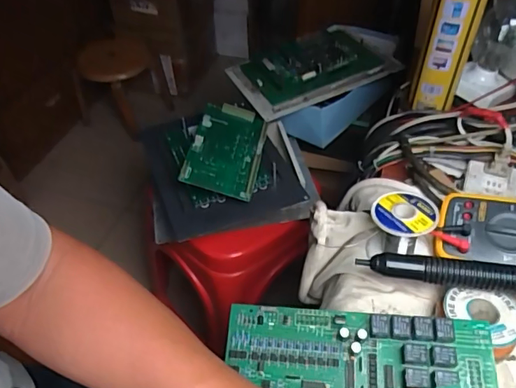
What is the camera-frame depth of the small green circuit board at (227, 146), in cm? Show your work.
Edges: (239, 107), (213, 191)
Real span parallel to the image plane ≈ 15.1 cm
Apparent span = √((239 − 213)² + (191 − 107)²) = 88 px
Focal length ≈ 470 px
Distance from the camera = focal length × real span / apparent span = 470 × 15.1 / 88 = 80.6 cm
